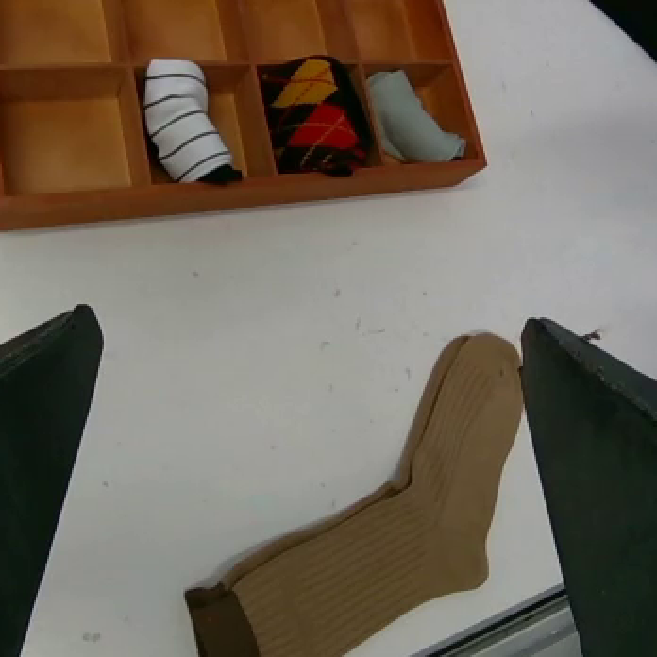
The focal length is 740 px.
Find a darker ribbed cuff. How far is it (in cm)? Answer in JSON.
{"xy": [229, 652], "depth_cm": 43.4}
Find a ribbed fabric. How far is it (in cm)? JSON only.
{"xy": [408, 548], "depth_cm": 50.3}
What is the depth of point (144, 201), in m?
0.463
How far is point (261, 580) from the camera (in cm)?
45.0
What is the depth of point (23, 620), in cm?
11.6
